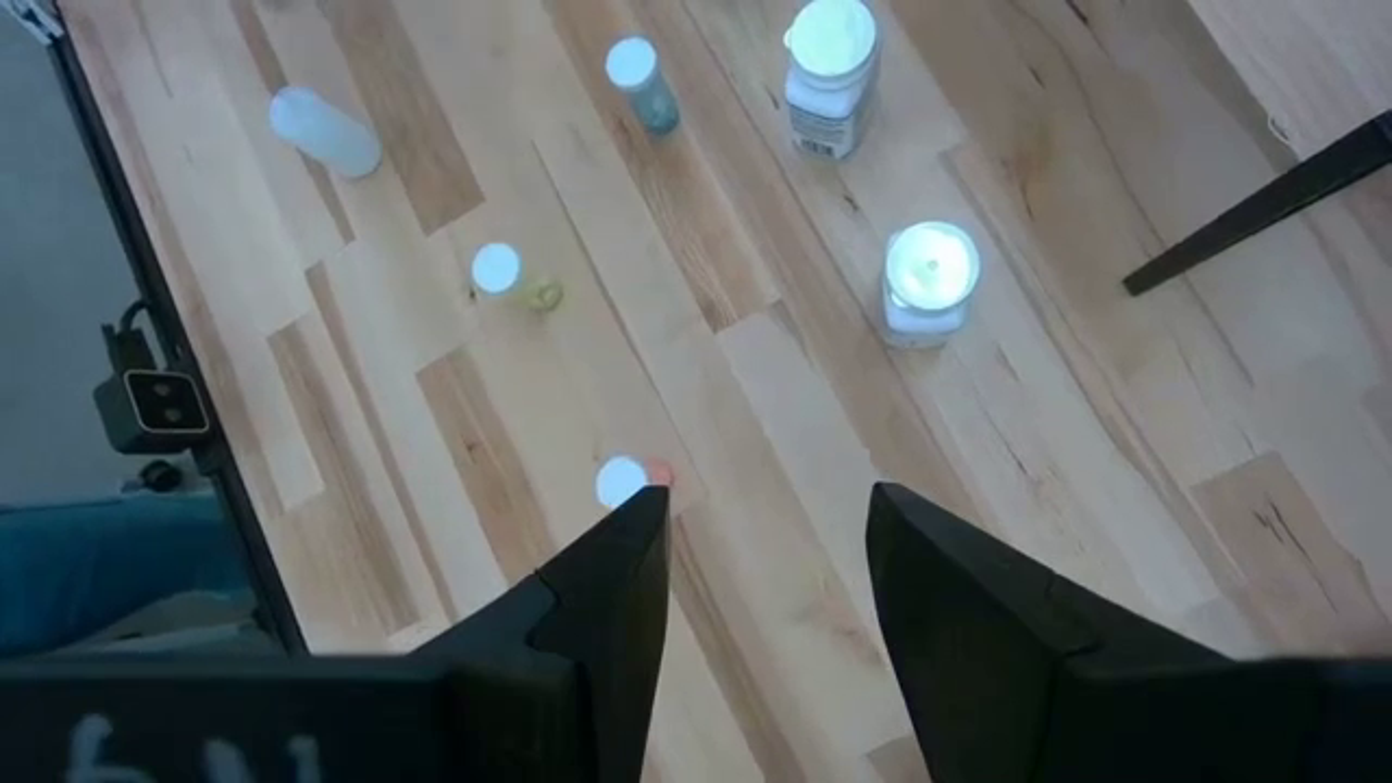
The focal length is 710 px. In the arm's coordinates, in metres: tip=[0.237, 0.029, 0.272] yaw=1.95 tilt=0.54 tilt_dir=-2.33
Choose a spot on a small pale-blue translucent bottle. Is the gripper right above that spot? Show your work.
Small pale-blue translucent bottle: pixel (631, 66)
Where the gripper would land: (856, 498)
Error right in the picture ≈ -0.104 m
Error up in the picture ≈ 0.221 m
Picture right, in the arm's axes = (cos(yaw), sin(yaw)) = (cos(1.95), sin(1.95)) = (-0.370, 0.929)
Picture up, in the arm's axes = (-sin(yaw), cos(yaw)) = (-0.929, -0.370)
Move = error right × picture right + error up × picture up = -0.104 × (-0.370, 0.929) + 0.221 × (-0.929, -0.370) = (-0.167, -0.178) m
Target = tip + move = (0.237, 0.029) + (-0.167, -0.178) = (0.070, -0.149) m
Length of the move = √((-0.167)² + (-0.178)²) = 0.244 m
Lined up (within 0.02 m)? 0.244 ≥ 0.02, so no
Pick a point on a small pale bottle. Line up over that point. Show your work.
Small pale bottle: pixel (331, 138)
Where the gripper would land: (856, 498)
Error right in the picture ≈ -0.301 m
Error up in the picture ≈ 0.215 m
Picture right, in the arm's axes = (cos(yaw), sin(yaw)) = (cos(1.95), sin(1.95)) = (-0.370, 0.929)
Picture up, in the arm's axes = (-sin(yaw), cos(yaw)) = (-0.929, -0.370)
Move = error right × picture right + error up × picture up = -0.301 × (-0.370, 0.929) + 0.215 × (-0.929, -0.370) = (-0.088, -0.359) m
Target = tip + move = (0.237, 0.029) + (-0.088, -0.359) = (0.149, -0.330) m
Length of the move = √((-0.088)² + (-0.359)²) = 0.370 m
Lined up before moving (within 0.02 m)? 0.370 ≥ 0.02, so no
